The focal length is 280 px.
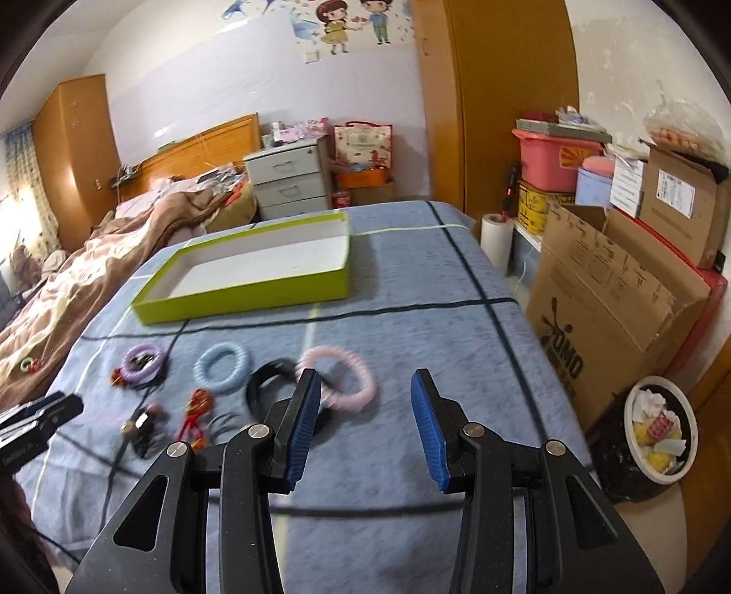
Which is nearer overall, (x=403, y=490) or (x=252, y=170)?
(x=403, y=490)

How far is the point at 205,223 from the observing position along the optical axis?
1001mm

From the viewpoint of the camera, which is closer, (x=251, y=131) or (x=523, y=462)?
(x=523, y=462)

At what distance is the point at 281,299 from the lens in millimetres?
263

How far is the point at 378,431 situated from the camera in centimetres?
15.9

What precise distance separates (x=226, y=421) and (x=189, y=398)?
0.160 feet

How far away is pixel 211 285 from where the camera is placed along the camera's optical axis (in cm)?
32.3

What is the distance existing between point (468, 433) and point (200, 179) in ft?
6.22

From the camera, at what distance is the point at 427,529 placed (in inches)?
4.20

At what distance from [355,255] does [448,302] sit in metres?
0.14

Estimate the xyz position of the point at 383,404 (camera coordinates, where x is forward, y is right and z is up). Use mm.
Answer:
(173, 13, -63)

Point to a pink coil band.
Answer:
[340,374]

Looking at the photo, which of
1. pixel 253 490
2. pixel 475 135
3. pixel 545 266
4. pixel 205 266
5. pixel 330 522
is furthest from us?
pixel 475 135

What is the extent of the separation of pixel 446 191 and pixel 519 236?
0.46 m

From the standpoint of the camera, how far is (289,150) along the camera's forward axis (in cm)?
119.3

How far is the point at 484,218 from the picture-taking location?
1.01m

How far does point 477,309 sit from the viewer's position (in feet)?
0.75

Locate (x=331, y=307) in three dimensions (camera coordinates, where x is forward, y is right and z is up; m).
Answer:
(0.258, -0.029, -0.001)
